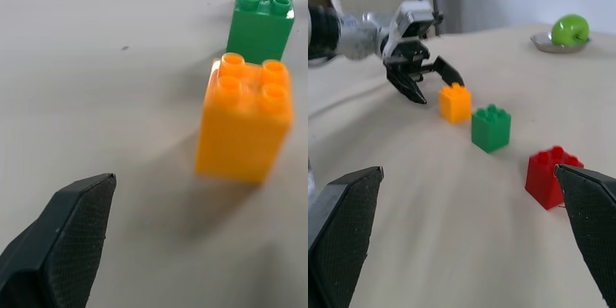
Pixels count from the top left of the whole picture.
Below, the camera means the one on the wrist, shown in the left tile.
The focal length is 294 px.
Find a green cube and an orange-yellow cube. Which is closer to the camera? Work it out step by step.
Green cube: pixel (260, 23), depth ≈ 15.8 cm
Orange-yellow cube: pixel (246, 126), depth ≈ 10.4 cm
Compare the depths: 10.4 < 15.8
Closer to the camera: orange-yellow cube
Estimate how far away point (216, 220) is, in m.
0.116
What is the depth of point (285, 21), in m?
0.155
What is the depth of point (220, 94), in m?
0.100
